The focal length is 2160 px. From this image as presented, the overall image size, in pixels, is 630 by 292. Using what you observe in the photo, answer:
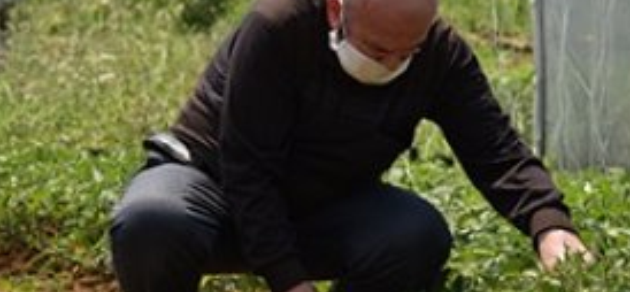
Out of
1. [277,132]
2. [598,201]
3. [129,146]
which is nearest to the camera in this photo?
[277,132]

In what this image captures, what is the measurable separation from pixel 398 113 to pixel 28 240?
2704 millimetres

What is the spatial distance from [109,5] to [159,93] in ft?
15.3

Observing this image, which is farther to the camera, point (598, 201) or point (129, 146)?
point (129, 146)

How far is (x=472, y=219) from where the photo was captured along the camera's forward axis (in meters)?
6.21

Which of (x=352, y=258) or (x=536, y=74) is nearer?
(x=352, y=258)

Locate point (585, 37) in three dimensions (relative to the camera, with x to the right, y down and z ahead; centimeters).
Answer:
(122, -49, 988)

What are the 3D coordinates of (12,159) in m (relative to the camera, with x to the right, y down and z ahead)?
(-1.10, 0.05, 7.85)

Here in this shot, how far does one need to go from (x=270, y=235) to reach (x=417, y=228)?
414mm

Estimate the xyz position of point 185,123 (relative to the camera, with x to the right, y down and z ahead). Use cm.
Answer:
(-32, -6, 534)

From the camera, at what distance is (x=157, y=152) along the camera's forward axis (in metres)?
5.35

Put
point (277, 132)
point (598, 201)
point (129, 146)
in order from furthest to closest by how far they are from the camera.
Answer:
point (129, 146)
point (598, 201)
point (277, 132)

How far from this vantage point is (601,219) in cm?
630

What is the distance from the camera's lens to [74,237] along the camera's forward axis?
701 centimetres

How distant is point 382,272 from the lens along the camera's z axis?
5.07 meters

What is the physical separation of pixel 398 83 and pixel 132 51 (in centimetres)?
785

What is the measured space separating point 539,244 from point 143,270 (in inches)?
35.8

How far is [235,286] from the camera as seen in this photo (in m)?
6.34

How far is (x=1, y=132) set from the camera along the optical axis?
967cm

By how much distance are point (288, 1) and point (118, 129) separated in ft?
18.1

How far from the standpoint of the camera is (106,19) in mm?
15555

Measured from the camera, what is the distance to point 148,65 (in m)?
12.4

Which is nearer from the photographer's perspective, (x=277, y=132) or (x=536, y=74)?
(x=277, y=132)
